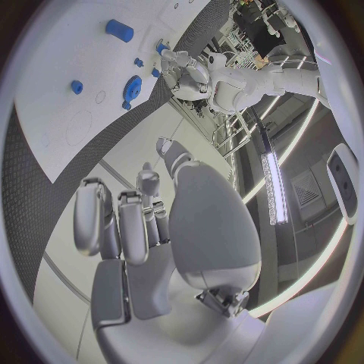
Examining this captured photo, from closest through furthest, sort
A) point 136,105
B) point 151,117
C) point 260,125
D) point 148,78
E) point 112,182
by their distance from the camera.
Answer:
point 148,78
point 136,105
point 260,125
point 112,182
point 151,117

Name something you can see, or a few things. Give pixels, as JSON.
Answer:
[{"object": "board", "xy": [68, 46]}]

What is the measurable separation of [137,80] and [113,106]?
8.3 centimetres

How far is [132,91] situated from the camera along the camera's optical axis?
20.8 cm

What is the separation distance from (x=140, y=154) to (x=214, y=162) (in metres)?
0.960

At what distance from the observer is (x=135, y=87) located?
207 mm

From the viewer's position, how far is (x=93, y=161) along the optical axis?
26.6 cm

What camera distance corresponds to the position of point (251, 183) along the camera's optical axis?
2184mm

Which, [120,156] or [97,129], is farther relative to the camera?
[120,156]

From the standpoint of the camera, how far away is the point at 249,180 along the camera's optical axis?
7.360 feet

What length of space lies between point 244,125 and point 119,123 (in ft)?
4.919

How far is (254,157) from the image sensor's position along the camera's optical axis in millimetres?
2272

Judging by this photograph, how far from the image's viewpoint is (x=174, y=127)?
132.5cm

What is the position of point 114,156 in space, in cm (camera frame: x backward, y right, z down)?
(-86.0, -62.0, -19.9)

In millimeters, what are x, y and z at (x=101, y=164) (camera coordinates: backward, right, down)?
(-767, -700, -127)

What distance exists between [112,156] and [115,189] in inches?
10.14

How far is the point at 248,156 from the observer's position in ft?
7.922

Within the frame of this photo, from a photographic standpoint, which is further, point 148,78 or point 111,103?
point 148,78
